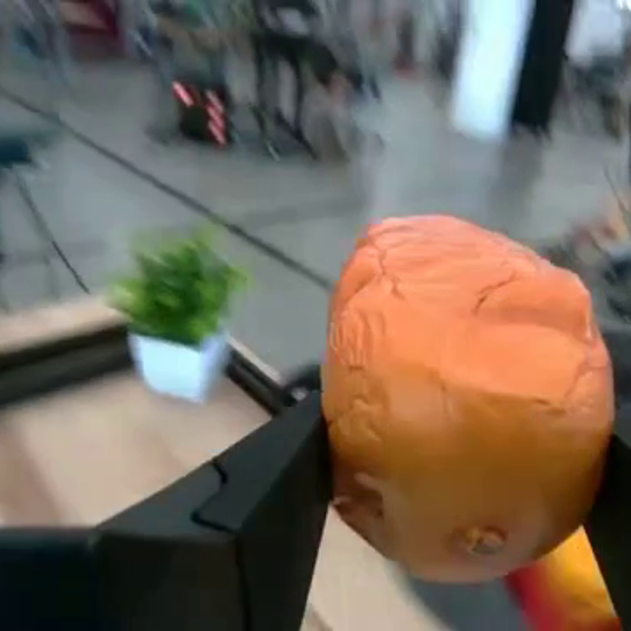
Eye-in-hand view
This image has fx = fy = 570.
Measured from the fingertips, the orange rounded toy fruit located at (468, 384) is 3 cm away.
